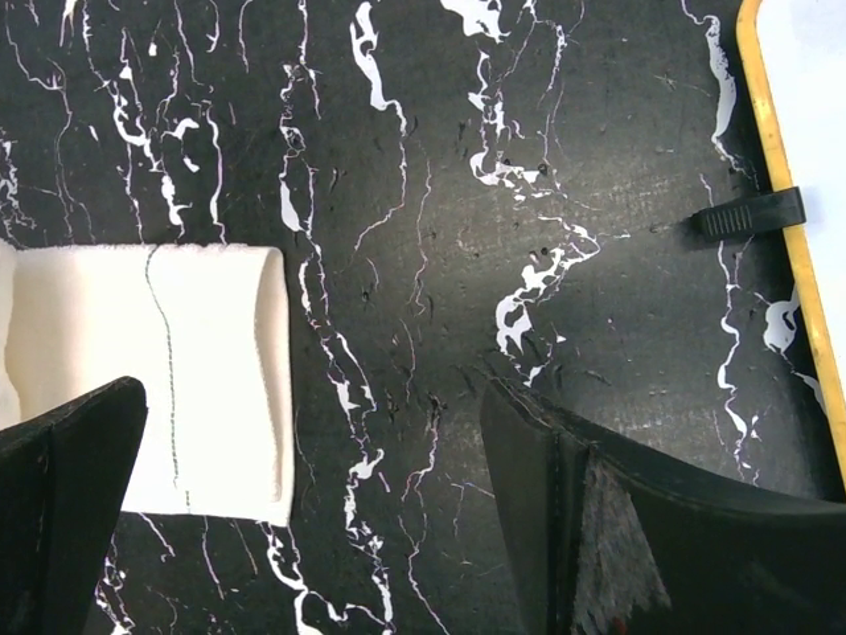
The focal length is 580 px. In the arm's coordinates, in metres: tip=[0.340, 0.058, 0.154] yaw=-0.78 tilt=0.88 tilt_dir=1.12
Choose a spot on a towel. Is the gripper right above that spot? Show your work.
Towel: at (157, 314)
Going straight down, the gripper lands at: (424, 342)
Offset right in the picture ≈ -0.152 m
Offset up in the picture ≈ 0.011 m
Picture right, in the arm's axes = (cos(yaw), sin(yaw)) = (cos(-0.78), sin(-0.78)) = (0.711, -0.703)
Picture up, in the arm's axes = (-sin(yaw), cos(yaw)) = (0.703, 0.711)
Move = offset right * picture right + offset up * picture up = -0.152 * (0.711, -0.703) + 0.011 * (0.703, 0.711) = (-0.100, 0.115) m
New position = tip + move = (0.340, 0.058) + (-0.100, 0.115) = (0.240, 0.173) m
Length of the move = sqrt((-0.100)^2 + 0.115^2) = 0.152 m
Lined up (within 0.02 m)? 0.152 >= 0.02, so no
